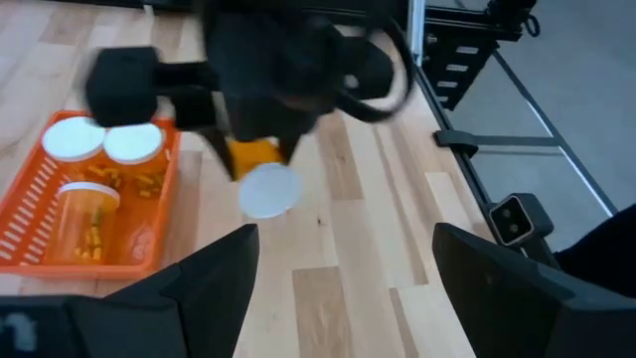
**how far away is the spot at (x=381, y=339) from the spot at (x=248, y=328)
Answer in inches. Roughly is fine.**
5 inches

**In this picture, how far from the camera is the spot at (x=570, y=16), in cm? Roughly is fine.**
312 centimeters

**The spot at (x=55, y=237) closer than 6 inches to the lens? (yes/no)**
no

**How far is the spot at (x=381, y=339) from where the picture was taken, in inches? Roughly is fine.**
11 inches

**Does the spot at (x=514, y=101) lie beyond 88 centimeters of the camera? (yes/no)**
yes

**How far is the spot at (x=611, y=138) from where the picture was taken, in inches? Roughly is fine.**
79 inches

